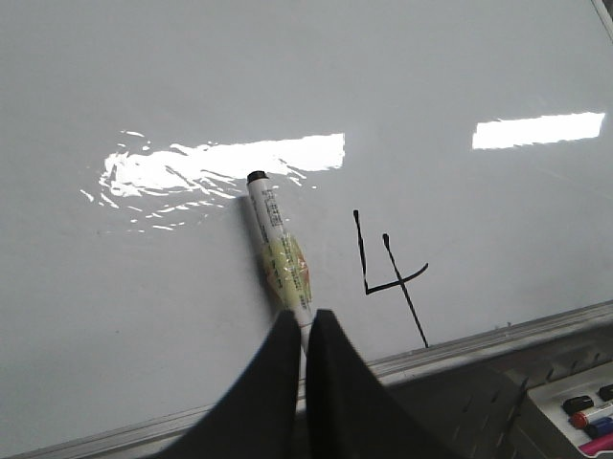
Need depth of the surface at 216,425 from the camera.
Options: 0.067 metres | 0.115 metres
0.067 metres
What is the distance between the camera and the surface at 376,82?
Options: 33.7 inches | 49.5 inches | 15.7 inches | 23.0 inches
15.7 inches
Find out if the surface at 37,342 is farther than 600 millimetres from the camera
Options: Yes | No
No
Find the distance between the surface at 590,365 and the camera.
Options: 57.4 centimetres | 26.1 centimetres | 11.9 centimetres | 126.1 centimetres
57.4 centimetres
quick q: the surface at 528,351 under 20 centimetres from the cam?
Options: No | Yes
No
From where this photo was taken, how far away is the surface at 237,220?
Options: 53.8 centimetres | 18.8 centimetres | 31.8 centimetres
31.8 centimetres
